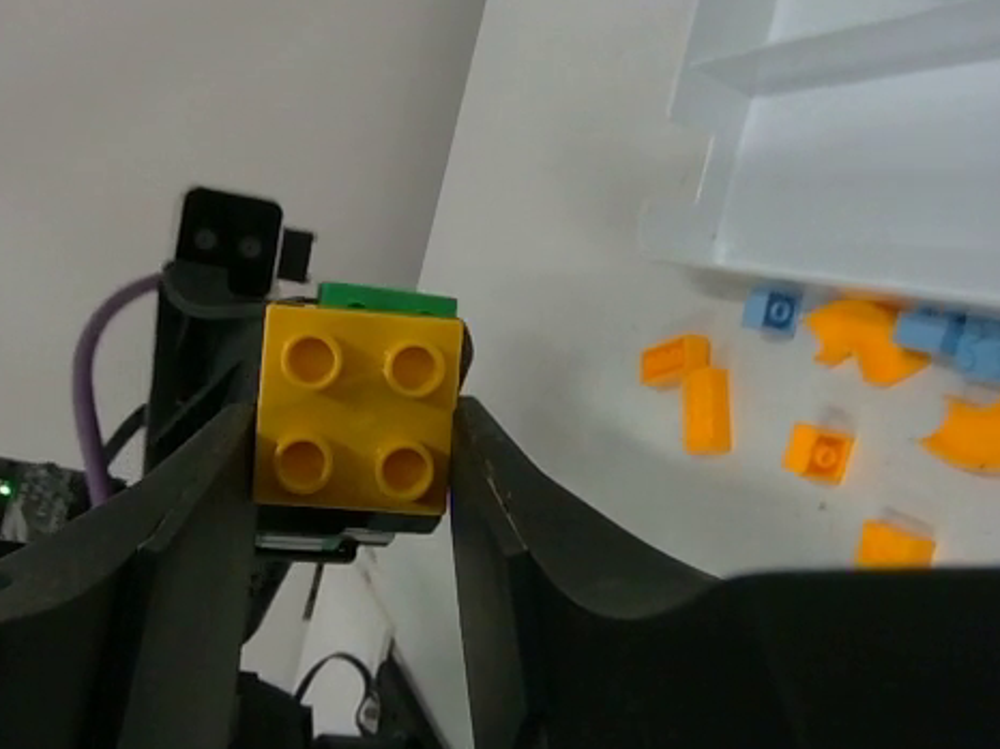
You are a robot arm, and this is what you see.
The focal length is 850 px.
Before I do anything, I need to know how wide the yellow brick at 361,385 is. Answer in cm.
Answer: ~3.0cm
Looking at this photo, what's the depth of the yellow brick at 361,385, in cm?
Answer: ~13.1cm
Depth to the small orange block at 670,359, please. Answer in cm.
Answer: ~34.4cm
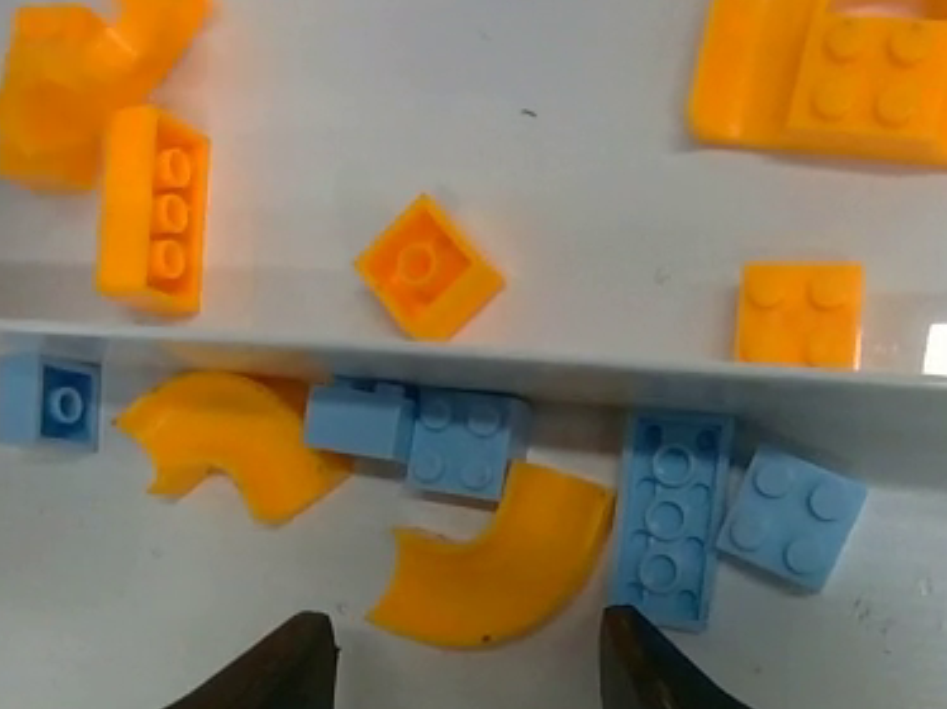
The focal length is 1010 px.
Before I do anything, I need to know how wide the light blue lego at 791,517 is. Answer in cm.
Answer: ~1.6cm
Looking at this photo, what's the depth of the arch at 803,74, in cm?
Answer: ~13.6cm
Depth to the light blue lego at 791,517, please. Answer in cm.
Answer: ~13.8cm
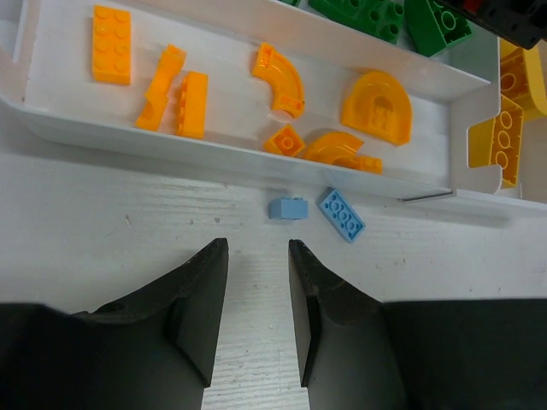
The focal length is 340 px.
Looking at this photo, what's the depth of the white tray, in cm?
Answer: ~14.8cm
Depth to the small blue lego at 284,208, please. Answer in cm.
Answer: ~17.5cm
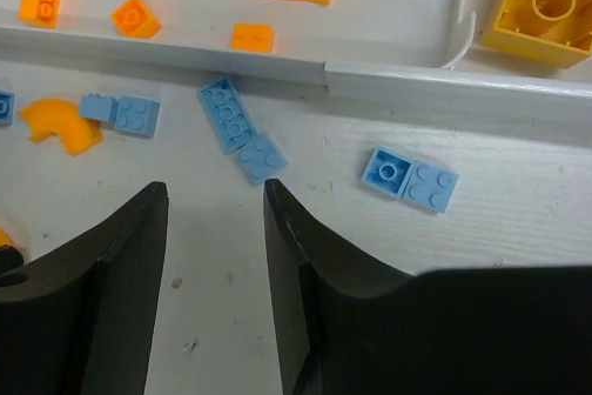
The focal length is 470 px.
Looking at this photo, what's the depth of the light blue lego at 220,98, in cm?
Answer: ~20.7cm
